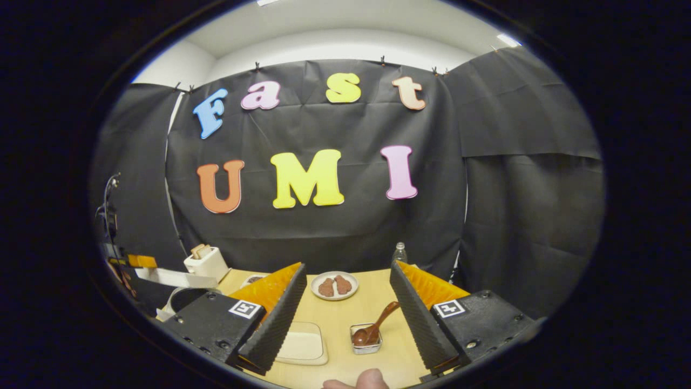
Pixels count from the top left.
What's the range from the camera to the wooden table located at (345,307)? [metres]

0.514

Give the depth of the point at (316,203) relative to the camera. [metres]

0.835

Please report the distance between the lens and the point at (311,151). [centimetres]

82.4

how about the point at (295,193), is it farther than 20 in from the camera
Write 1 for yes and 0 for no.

1

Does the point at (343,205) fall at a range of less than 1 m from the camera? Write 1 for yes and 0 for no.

1

